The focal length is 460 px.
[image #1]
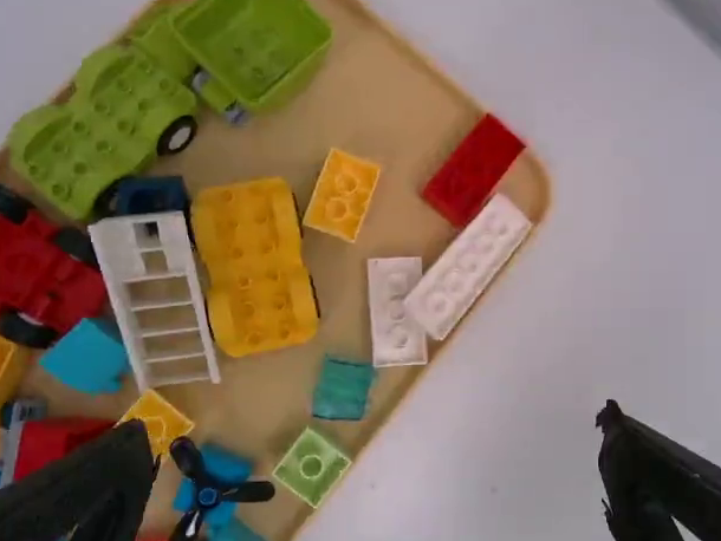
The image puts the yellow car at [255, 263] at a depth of 26 cm.
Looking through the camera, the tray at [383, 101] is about 30 cm away.
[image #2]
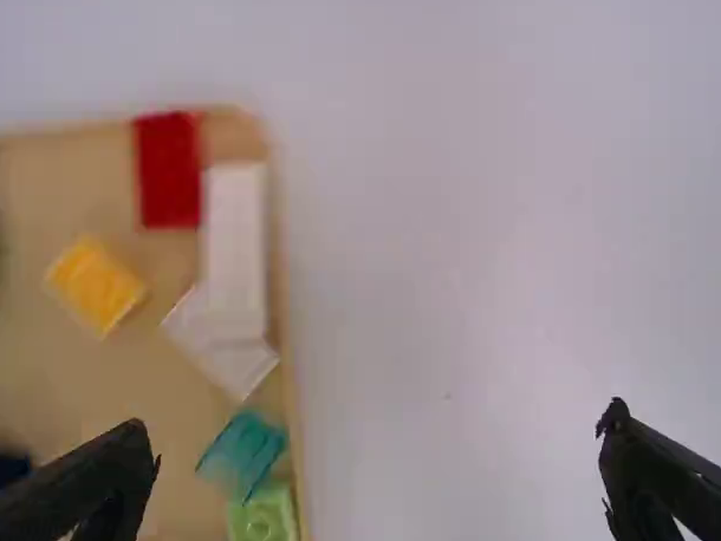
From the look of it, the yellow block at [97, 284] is 26 cm from the camera.
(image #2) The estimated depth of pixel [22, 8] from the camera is 29 cm.
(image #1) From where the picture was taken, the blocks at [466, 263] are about 28 cm away.
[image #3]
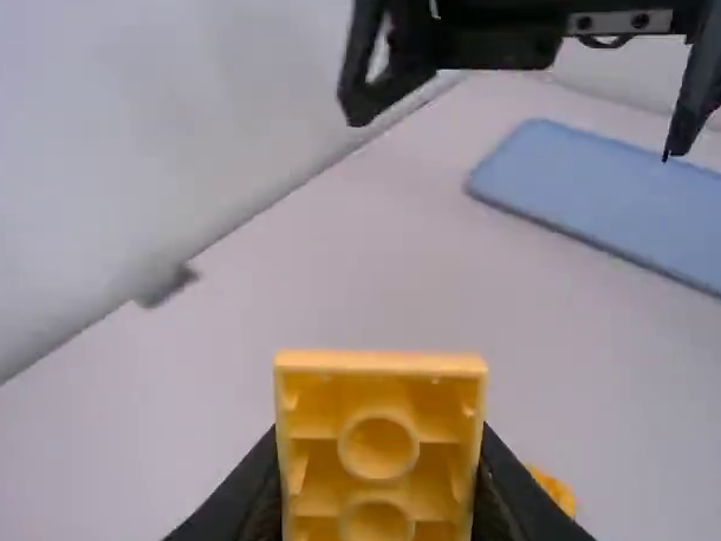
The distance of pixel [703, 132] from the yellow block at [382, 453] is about 95 cm.
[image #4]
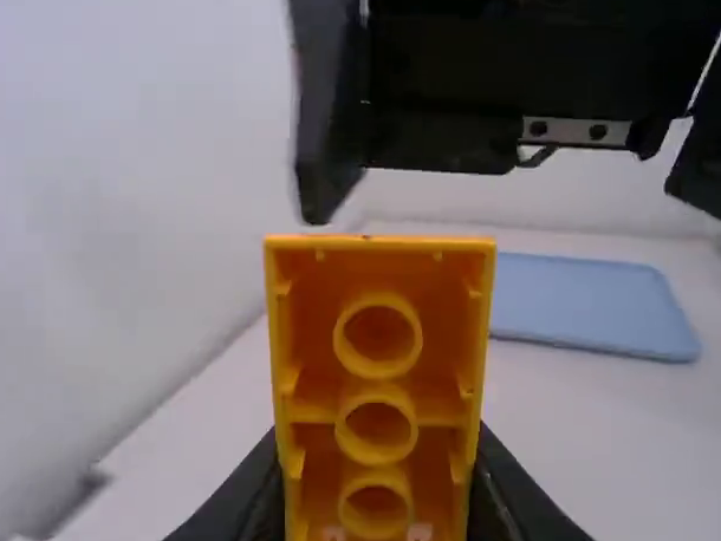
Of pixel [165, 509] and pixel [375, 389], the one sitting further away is pixel [165, 509].
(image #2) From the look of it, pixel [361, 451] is 27 cm from the camera.
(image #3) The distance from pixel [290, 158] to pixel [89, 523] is 45 cm.
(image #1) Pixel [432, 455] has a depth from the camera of 29 cm.
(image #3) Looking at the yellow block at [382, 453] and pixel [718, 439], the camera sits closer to the yellow block at [382, 453].
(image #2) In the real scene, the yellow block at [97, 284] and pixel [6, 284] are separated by 7 cm, point to point.
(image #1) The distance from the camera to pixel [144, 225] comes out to 24 cm.
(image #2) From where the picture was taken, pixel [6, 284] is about 28 cm away.
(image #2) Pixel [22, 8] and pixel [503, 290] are 34 cm apart.
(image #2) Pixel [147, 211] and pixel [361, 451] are 18 cm apart.
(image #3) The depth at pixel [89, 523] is 33 cm.
